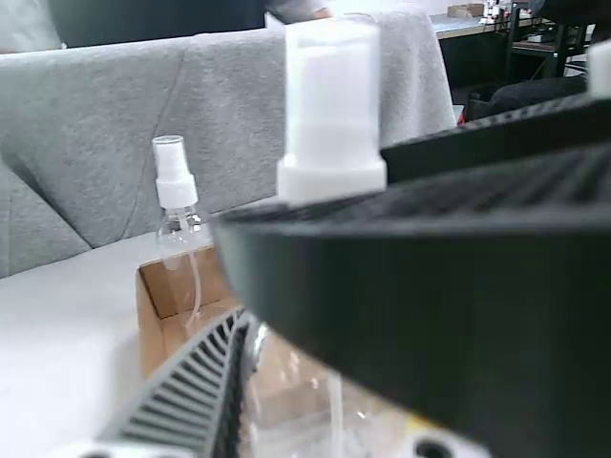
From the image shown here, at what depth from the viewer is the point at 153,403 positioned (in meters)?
0.084

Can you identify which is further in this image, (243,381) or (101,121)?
(101,121)

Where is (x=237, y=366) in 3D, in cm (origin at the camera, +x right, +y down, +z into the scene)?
(-1.4, 3.2, 9.9)

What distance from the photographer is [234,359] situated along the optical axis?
100 millimetres

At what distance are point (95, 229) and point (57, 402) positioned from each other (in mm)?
205

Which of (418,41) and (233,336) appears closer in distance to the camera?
(233,336)

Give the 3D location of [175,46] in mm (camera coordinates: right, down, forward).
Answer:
(-112, -164, 401)

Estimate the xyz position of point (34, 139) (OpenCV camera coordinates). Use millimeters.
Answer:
(-234, -75, 388)

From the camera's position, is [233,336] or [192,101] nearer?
[233,336]

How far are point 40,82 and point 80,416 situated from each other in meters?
0.276

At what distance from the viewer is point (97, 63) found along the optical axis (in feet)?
1.258

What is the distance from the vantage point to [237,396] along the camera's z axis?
0.094m

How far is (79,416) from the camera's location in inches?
10.09

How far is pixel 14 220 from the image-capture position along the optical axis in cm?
38.8

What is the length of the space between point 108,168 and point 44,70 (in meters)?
0.099

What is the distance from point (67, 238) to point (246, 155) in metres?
0.195

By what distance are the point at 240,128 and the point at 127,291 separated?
209mm

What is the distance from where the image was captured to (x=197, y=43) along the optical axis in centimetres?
40.8

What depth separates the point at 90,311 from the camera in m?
0.324

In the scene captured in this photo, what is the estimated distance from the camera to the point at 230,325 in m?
0.109

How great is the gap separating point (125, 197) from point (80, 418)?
23.6 cm
